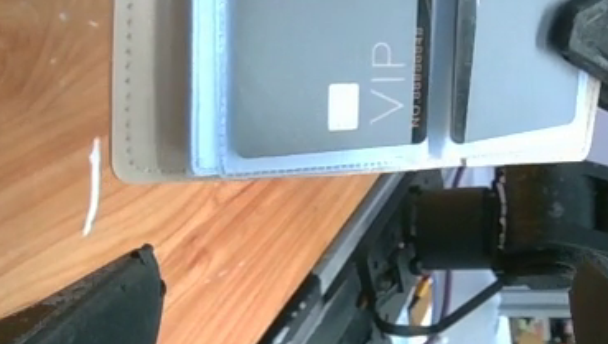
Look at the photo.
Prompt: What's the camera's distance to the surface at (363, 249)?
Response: Approx. 45.9 cm.

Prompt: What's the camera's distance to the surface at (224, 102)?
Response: Approx. 14.2 cm.

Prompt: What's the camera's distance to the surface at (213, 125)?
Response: Approx. 14.1 cm.

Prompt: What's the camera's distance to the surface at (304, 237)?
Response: Approx. 39.2 cm.

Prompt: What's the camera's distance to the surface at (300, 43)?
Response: Approx. 15.0 cm.

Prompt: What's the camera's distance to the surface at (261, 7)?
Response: Approx. 14.4 cm.

